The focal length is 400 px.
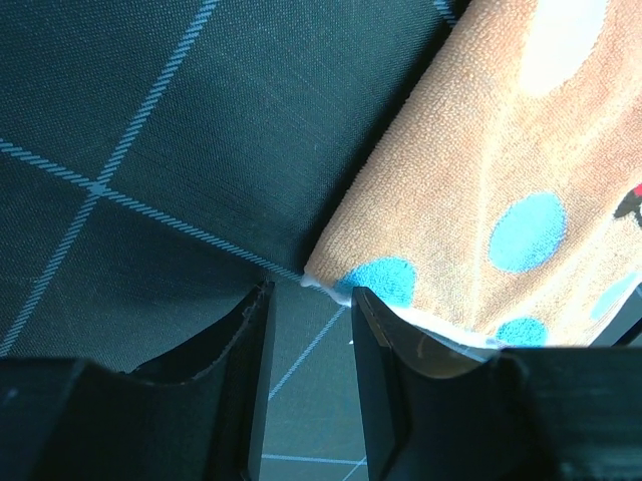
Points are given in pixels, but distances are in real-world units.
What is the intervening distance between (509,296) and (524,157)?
7.6 cm

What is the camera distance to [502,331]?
0.214 m

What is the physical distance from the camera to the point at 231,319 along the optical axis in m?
0.105

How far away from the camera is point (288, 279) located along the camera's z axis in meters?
0.157

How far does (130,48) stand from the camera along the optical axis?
98 mm

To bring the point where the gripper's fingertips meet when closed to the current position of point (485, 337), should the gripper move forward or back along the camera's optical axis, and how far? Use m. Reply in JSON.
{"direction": "forward", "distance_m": 0.061}

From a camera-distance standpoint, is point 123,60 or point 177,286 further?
point 177,286

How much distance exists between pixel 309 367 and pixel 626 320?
29.0cm

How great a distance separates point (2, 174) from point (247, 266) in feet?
0.249

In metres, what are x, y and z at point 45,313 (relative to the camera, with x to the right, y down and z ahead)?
(-0.089, 0.023, 0.125)

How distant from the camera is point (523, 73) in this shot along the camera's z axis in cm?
13.5

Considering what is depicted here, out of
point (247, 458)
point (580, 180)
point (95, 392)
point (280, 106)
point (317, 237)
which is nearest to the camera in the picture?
point (95, 392)

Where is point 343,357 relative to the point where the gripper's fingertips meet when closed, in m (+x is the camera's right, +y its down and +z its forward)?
(0.014, 0.039, 0.048)

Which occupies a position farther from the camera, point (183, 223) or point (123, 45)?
point (183, 223)

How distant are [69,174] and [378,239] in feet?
0.331

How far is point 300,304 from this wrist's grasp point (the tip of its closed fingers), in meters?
0.020

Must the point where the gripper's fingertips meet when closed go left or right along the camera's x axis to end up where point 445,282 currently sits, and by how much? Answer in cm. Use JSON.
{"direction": "right", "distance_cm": 5.9}

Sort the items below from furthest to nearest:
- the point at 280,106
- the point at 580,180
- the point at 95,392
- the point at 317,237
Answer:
1. the point at 580,180
2. the point at 317,237
3. the point at 280,106
4. the point at 95,392

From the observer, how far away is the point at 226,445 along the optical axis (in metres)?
0.070

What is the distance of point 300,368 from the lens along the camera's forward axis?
18.9cm

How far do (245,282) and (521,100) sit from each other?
4.77 inches

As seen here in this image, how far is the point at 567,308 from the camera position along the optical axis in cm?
23.0

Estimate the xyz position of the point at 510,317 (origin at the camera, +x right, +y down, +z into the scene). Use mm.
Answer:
(101, 40, 210)

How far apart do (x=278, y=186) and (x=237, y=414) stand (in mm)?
77

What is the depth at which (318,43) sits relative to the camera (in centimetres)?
11.5

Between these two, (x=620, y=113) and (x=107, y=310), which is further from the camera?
(x=620, y=113)

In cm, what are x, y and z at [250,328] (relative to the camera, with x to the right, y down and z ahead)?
(-1.8, 2.1, 9.9)
